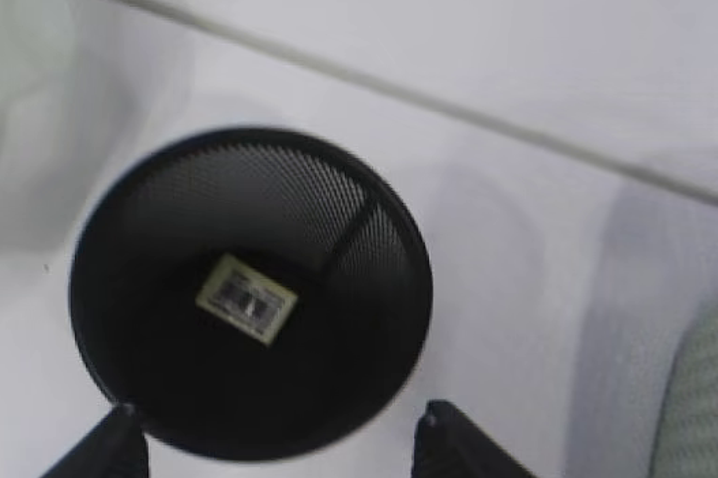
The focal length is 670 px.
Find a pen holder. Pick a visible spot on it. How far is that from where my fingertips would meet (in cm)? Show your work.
Where the fingertips would meet: at (278, 422), depth ≈ 12.1 cm
Pen holder: at (252, 293), depth ≈ 24.4 cm
Ahead = object depth − fingertip depth = 24.4 − 12.1 = 12.3 cm
Right of the fingertips ≈ -1.1 cm
Down from the fingertips ≈ -2.1 cm
Distance = √(ahead² + right² + down²) = √(12.3² + (-1.1)² + (-2.1)²) = 12.5 cm
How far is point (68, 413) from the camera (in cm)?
23.9
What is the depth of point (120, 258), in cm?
17.8
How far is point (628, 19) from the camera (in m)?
0.309
